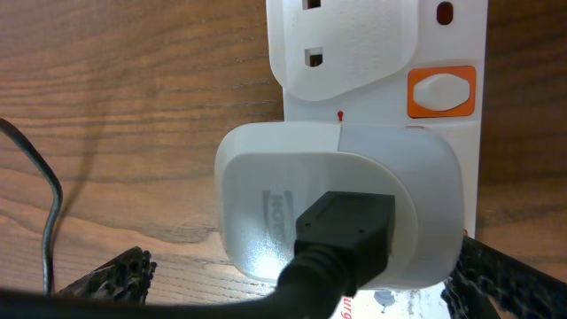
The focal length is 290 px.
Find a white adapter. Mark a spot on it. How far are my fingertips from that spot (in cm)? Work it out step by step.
Where the fingertips would meet: pixel (280, 263), depth ≈ 9.5 cm
White adapter: pixel (376, 60), depth ≈ 9.0 cm
Ahead = object depth - fingertip depth = 9.0 - 9.5 = -0.5 cm
Right of the fingertips ≈ 3.0 cm
Down from the fingertips ≈ -6.5 cm
Total distance = √(ahead² + right² + down²) = √((-0.5)² + 3.0² + (-6.5)²) = 7.2 cm
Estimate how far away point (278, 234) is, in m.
0.078
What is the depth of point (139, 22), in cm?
15.1
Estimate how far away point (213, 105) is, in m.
0.145
